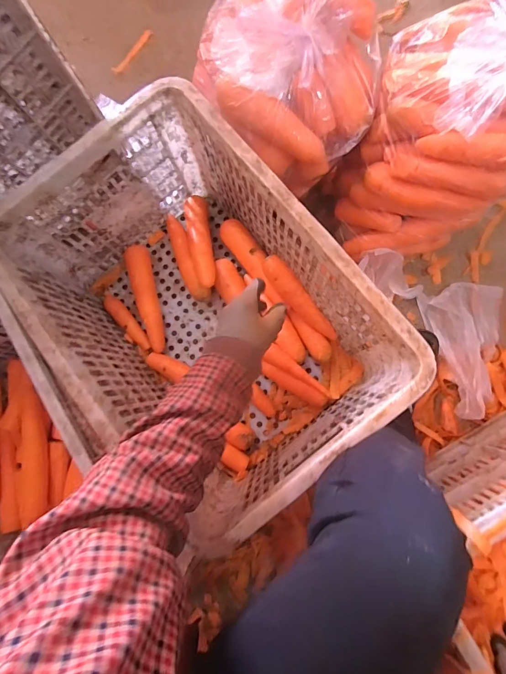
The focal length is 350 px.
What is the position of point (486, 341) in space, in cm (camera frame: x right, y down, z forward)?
(41.8, 0.8, 63.2)

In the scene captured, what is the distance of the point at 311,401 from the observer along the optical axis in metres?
0.629

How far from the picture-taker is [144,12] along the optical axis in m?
0.790

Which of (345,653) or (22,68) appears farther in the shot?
(22,68)

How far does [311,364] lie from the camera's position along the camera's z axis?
26.15 inches

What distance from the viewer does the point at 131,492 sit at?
28.4 centimetres

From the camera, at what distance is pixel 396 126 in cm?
46.1

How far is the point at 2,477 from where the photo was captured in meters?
0.634

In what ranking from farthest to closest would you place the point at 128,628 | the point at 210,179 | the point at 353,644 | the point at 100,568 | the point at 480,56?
the point at 210,179, the point at 480,56, the point at 353,644, the point at 100,568, the point at 128,628

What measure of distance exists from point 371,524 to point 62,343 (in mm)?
403

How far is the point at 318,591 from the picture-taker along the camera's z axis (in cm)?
26.6

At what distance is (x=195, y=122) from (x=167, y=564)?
1.725ft

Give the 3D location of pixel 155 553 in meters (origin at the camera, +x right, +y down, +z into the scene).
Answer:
(-0.071, 0.157, 0.256)

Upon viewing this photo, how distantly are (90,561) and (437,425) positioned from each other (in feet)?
1.967

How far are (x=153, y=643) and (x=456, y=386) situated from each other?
1.960ft

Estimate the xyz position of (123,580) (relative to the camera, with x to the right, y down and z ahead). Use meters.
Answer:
(-0.083, 0.158, 0.228)

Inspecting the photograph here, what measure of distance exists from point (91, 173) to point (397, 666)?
822 millimetres

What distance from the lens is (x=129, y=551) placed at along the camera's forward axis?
0.793ft

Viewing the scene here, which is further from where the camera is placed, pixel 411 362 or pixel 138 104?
pixel 138 104

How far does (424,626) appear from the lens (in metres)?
0.240

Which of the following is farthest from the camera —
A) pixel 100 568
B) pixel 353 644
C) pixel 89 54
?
pixel 89 54

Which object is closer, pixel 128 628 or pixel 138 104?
pixel 128 628

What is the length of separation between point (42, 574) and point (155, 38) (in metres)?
0.977
